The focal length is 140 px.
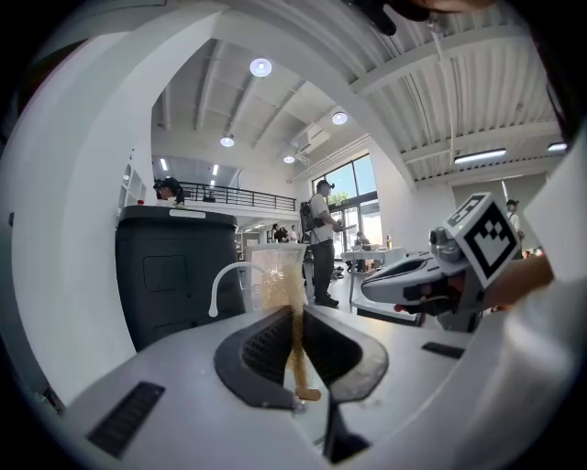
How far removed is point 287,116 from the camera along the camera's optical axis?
13.462 ft

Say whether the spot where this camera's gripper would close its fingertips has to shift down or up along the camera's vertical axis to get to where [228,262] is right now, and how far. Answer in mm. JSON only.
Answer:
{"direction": "down", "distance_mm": 74}

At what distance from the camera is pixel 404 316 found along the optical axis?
1.787ft

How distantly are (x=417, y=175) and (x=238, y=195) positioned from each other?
6.712 metres

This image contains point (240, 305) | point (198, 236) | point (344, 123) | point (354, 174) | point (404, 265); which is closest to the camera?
point (404, 265)

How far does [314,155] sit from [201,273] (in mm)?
6731

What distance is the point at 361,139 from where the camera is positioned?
3976 millimetres

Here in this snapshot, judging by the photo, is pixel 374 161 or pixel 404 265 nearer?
pixel 404 265

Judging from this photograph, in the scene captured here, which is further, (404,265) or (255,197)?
(255,197)

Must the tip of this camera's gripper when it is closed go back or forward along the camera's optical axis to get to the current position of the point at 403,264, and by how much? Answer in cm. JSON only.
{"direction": "forward", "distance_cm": 6.2}

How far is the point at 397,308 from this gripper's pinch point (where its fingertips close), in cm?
12.7

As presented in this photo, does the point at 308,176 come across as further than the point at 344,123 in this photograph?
Yes

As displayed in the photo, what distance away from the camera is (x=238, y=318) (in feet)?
0.250

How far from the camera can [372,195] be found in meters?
4.518

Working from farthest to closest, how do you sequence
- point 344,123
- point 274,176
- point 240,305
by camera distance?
point 274,176 > point 344,123 > point 240,305

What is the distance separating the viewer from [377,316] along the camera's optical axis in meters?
0.687

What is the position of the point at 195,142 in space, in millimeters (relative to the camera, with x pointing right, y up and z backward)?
(-4031, 3729, -4233)

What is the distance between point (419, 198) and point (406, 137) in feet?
7.487

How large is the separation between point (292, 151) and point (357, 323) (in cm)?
681.4

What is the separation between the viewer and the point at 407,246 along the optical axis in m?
3.410

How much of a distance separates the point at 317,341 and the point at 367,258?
1.817 meters

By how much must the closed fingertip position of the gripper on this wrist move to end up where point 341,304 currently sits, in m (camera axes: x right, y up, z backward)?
(0.702, -1.017, -1.804)

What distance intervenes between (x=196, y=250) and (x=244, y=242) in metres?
6.309

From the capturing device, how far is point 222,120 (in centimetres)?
405.9

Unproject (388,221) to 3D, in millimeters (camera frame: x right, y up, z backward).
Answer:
(2954, 408, -3867)

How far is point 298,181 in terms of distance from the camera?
288.79 inches

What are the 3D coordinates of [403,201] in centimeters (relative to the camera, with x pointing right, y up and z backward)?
(325.0, 99.8, -346.5)
